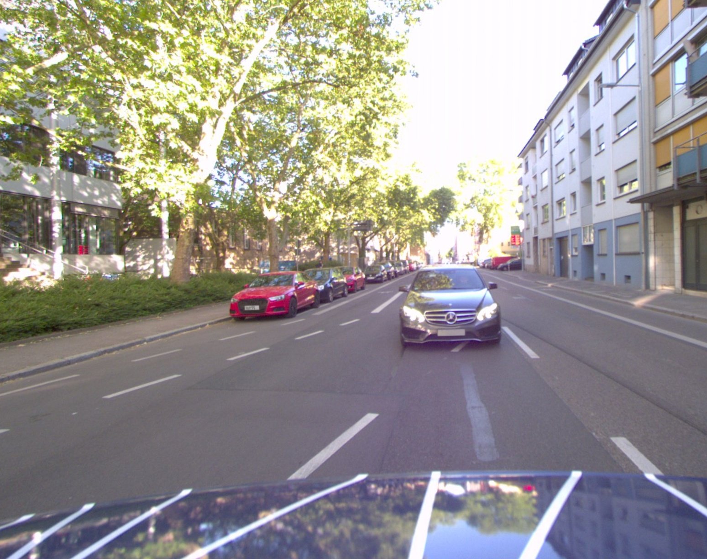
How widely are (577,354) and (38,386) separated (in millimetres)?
8717

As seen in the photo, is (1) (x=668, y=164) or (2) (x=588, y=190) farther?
(2) (x=588, y=190)

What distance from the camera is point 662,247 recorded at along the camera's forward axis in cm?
1449

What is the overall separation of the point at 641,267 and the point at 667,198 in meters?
3.87

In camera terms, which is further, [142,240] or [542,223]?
[142,240]

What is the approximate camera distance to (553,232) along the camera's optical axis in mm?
29633

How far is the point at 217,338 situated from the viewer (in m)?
11.2

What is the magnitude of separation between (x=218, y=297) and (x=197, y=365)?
9.62 meters

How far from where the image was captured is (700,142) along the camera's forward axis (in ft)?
31.4

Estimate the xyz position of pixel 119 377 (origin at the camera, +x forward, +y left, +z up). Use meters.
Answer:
(7.80, 3.64, -1.57)

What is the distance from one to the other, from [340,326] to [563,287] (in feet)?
48.7

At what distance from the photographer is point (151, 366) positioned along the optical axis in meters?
8.47

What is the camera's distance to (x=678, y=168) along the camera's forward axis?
1070cm

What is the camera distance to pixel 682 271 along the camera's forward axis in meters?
12.8

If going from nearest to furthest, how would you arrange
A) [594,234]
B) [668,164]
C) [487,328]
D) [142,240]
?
[487,328]
[668,164]
[594,234]
[142,240]

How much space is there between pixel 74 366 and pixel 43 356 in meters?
1.33

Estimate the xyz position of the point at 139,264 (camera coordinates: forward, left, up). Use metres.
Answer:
(41.65, 18.11, 1.48)

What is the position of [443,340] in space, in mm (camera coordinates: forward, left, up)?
(6951, -1610, -1028)

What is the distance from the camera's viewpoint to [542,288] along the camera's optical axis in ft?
70.0

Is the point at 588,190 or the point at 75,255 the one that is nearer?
the point at 588,190

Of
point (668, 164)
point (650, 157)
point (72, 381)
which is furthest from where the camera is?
point (650, 157)

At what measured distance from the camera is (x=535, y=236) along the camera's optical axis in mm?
36711

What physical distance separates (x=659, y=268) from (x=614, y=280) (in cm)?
435
